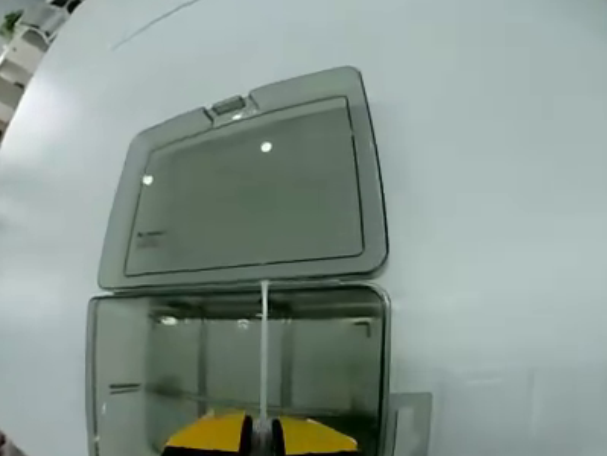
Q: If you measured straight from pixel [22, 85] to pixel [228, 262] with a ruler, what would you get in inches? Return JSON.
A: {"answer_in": 191.9}
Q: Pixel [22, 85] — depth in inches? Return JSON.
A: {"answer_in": 107.6}
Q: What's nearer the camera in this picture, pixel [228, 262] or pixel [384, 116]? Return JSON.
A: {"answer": "pixel [228, 262]"}
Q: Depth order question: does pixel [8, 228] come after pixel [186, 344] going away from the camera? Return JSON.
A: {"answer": true}
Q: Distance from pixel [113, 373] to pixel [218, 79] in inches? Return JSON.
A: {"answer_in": 9.2}
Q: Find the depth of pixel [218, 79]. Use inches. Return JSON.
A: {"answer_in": 9.5}
